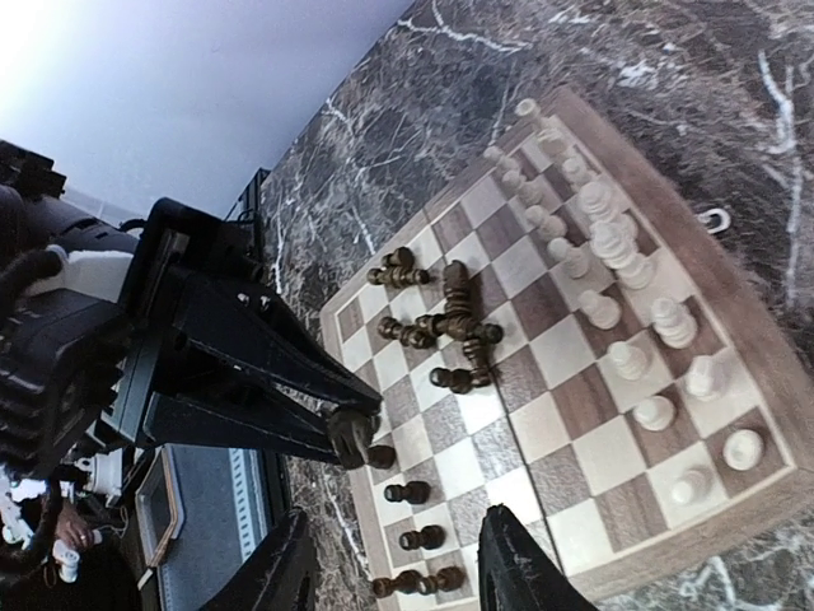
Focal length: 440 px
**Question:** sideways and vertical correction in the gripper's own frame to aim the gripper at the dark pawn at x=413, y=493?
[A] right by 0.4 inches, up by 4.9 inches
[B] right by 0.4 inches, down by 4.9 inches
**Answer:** [B]

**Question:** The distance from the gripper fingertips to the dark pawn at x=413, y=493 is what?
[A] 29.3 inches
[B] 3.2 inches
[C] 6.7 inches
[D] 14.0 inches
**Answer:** [C]

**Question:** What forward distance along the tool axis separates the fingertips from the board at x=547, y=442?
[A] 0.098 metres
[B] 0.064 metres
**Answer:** [A]

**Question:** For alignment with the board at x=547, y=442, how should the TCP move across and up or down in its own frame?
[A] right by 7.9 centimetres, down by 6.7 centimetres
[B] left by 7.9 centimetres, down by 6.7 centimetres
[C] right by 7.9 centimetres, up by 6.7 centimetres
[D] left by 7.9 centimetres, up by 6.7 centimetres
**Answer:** [A]

